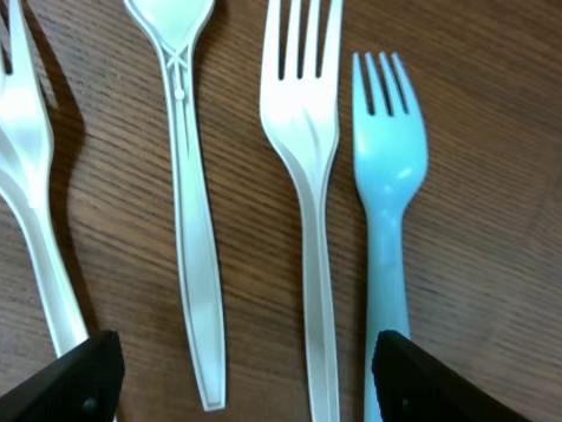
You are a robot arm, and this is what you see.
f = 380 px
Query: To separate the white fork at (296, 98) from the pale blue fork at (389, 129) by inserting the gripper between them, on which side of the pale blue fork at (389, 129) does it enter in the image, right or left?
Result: left
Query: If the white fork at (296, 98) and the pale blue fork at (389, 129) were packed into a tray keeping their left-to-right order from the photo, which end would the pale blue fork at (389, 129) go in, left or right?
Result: right
